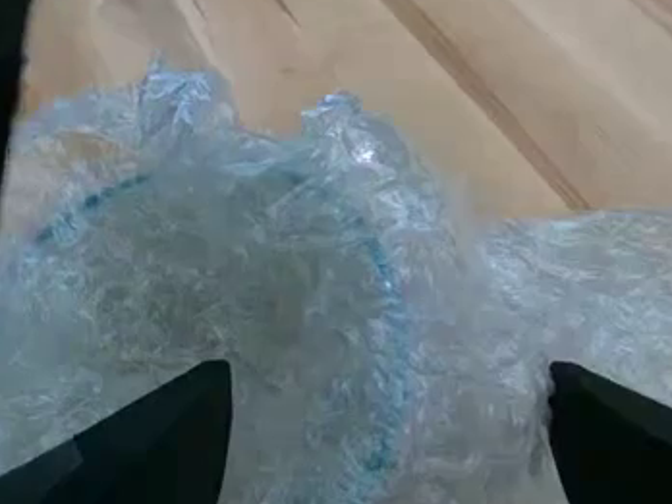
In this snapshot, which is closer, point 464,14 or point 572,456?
point 572,456

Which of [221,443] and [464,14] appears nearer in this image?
[221,443]

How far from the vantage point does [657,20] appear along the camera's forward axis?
10.04 inches

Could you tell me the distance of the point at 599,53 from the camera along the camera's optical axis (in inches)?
9.95

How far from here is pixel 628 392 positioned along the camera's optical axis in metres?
0.088

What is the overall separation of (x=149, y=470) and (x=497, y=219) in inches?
6.92

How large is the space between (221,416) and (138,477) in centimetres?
3.0

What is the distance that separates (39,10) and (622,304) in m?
0.345

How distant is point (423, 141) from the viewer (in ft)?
0.817

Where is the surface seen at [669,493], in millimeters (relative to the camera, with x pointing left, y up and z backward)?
(-39, -28, -71)

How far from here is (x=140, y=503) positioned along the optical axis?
0.215ft

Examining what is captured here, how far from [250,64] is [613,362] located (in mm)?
207

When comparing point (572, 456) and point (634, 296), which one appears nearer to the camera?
point (572, 456)

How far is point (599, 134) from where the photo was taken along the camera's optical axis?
233mm

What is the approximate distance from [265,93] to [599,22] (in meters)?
0.144

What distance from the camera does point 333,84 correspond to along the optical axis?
0.908 feet

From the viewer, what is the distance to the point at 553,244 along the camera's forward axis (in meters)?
0.200

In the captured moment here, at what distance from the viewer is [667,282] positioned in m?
0.189

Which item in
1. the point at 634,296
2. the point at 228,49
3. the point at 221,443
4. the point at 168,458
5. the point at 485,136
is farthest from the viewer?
the point at 228,49

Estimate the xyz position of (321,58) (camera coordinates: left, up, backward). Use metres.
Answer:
(0.007, 0.087, -0.287)

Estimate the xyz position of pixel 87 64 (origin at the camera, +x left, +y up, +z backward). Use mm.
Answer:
(127, 95, -323)

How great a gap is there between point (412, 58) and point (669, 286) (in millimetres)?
144

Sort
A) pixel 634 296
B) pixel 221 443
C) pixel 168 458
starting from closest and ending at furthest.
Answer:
pixel 168 458
pixel 221 443
pixel 634 296
